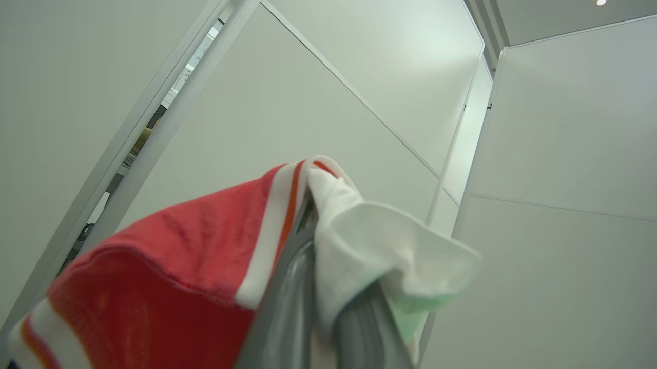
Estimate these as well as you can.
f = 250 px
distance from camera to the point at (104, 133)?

Maybe 0.430 meters.

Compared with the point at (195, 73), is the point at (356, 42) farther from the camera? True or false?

true

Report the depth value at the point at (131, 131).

0.458 meters or so.

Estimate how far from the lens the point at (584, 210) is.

It's about 0.767 meters away.

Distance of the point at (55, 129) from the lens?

About 0.385 meters.

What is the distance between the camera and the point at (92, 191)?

It's 0.426 meters away.

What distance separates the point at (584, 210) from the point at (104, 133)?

Just about 1.277 meters.

